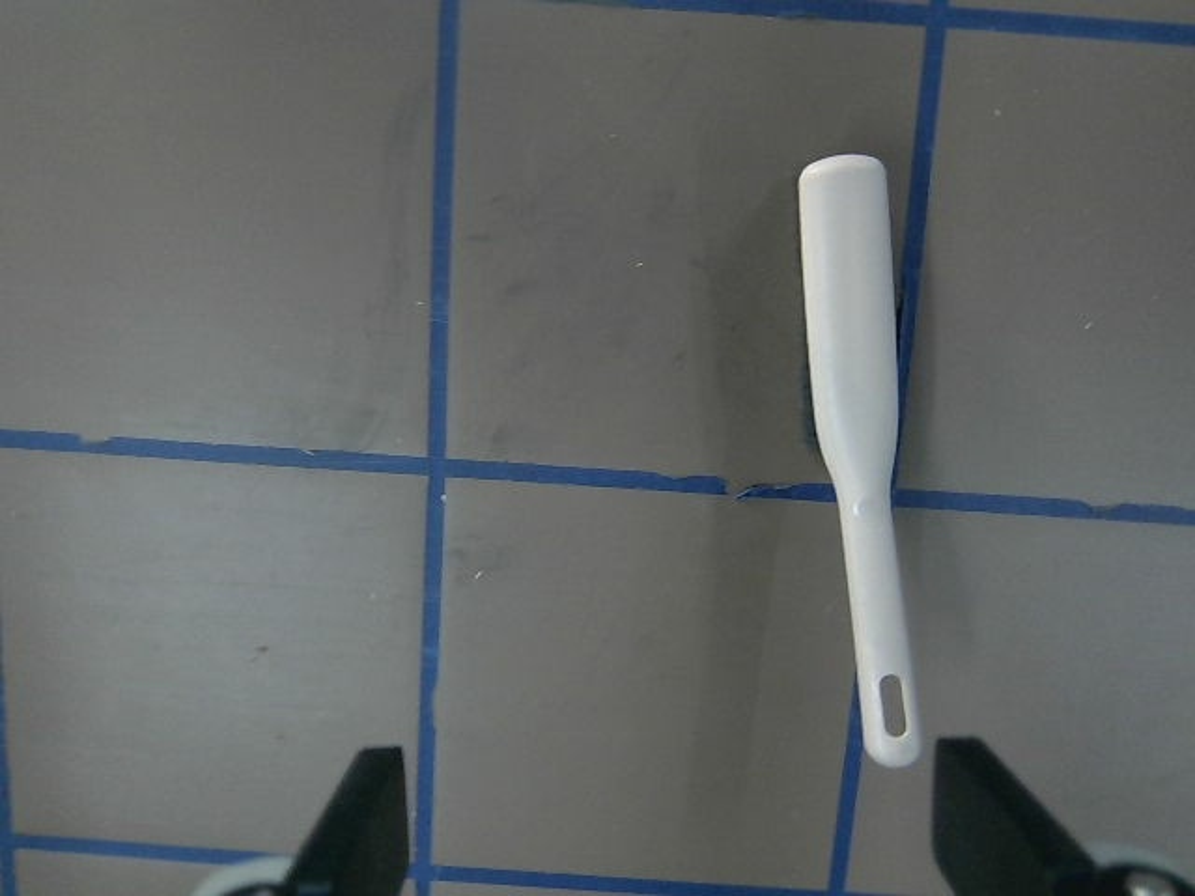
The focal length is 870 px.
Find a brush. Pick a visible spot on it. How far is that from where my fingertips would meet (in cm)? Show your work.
Where the fingertips would meet: pixel (666, 762), depth ≈ 16.0 cm
Brush: pixel (844, 187), depth ≈ 38.2 cm
Ahead = object depth - fingertip depth = 38.2 - 16.0 = 22.2 cm
Right of the fingertips ≈ 9.6 cm
Down from the fingertips ≈ -17.4 cm
Total distance = √(ahead² + right² + down²) = √(22.2² + 9.6² + (-17.4)²) = 29.8 cm
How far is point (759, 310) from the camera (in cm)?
44.1
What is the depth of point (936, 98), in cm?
42.0
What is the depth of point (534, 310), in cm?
44.3
